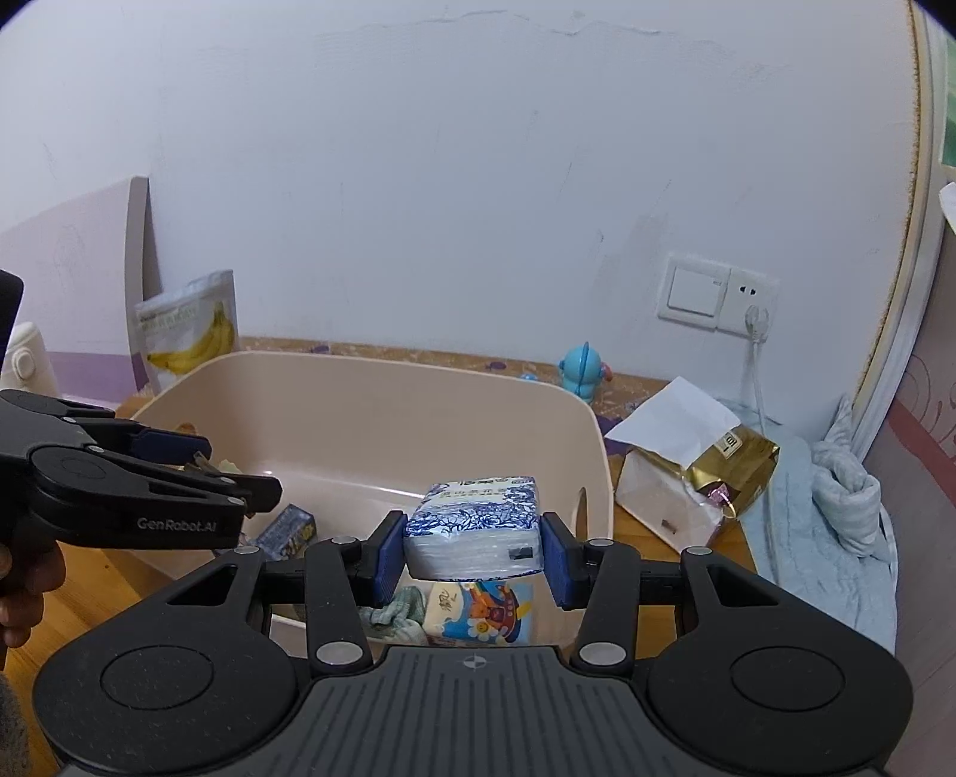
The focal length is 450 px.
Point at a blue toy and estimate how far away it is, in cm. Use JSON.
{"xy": [583, 368], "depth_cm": 48.5}
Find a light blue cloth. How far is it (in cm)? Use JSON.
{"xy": [837, 526], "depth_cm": 39.7}
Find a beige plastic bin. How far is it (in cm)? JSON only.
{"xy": [383, 383], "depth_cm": 32.2}
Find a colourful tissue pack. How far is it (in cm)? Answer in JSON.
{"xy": [484, 613], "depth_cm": 25.3}
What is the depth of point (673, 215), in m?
0.471
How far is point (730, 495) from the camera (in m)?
0.299
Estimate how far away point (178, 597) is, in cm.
6.5
